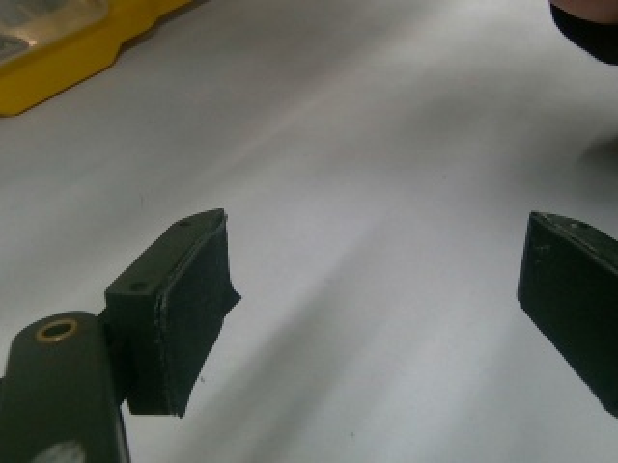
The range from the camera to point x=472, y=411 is 14 cm.
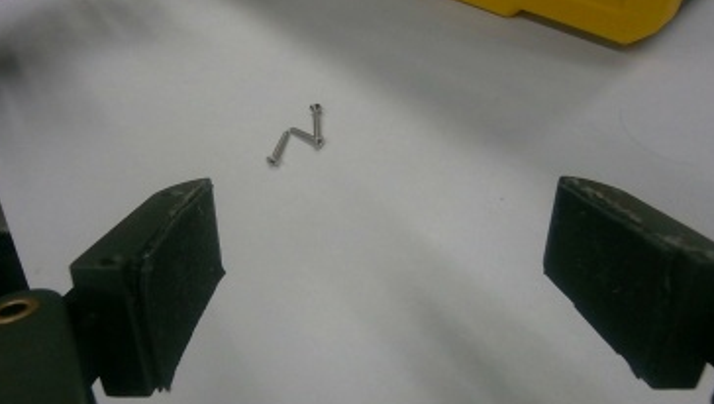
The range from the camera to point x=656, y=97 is 19 cm.
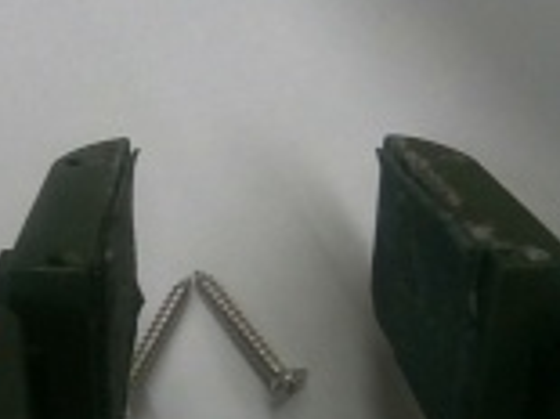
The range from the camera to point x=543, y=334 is 8 cm.
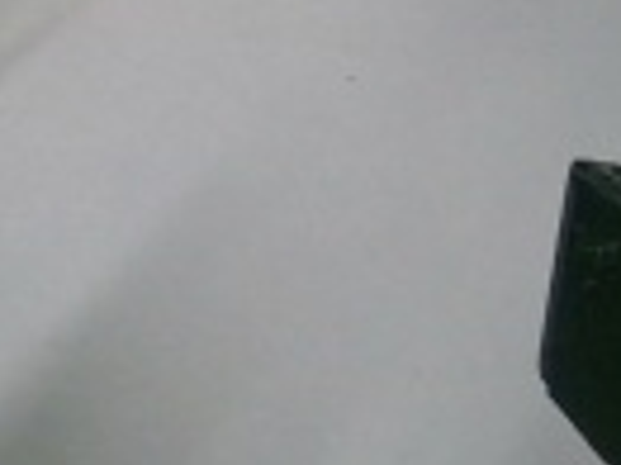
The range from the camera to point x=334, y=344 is 16 cm.
